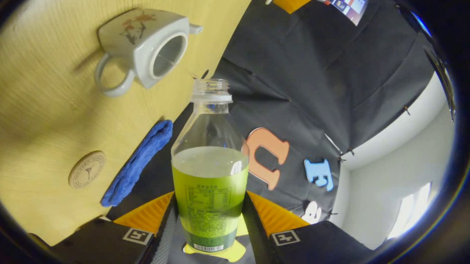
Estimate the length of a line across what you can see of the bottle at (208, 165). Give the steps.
Physical span: about 5.6 cm
Endpoints: (172, 167), (247, 164)
Span in pixels = sqrt((247 - 172)^2 + (167 - 164)^2) = 75 px
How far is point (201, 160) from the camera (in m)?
0.106
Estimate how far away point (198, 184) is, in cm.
10.2
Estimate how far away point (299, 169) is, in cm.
89.1
